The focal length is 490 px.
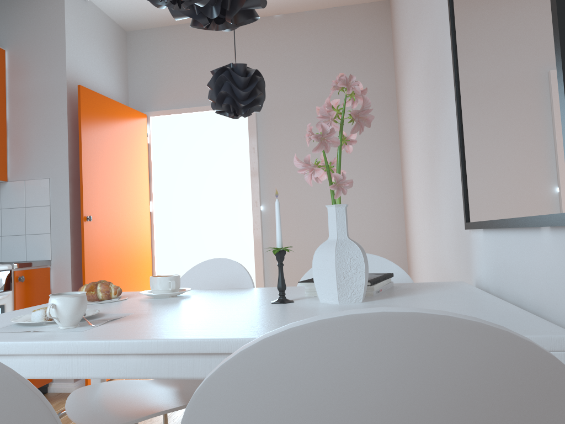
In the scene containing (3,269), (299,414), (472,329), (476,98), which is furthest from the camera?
(3,269)

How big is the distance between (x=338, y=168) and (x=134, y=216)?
2.89 m

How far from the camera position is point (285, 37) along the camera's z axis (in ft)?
13.1

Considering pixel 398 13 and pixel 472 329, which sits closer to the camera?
pixel 472 329

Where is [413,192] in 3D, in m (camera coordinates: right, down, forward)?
(0.90, -0.08, 3.02)

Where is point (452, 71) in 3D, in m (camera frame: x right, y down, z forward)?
(0.62, -0.45, 1.65)

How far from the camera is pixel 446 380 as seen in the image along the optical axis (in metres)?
0.44

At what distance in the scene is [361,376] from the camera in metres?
0.45

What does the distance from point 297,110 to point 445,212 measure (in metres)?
2.21

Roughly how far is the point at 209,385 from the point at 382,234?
3424mm

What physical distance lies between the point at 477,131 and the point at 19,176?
120 inches

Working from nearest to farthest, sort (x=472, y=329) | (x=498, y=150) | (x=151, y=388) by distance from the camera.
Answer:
(x=472, y=329)
(x=498, y=150)
(x=151, y=388)

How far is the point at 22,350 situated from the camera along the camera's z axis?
0.89 metres

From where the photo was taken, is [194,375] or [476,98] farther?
[476,98]

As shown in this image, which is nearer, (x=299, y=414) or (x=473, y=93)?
(x=299, y=414)

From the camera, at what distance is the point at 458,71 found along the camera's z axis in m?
1.50

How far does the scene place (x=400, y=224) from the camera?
12.3ft

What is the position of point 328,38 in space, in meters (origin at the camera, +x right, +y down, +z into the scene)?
(0.48, -1.35, 3.93)

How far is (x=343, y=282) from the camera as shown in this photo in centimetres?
116

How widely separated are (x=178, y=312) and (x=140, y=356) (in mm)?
302

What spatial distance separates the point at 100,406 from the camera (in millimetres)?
1471

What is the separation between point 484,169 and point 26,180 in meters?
3.02

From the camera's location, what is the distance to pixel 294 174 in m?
3.92
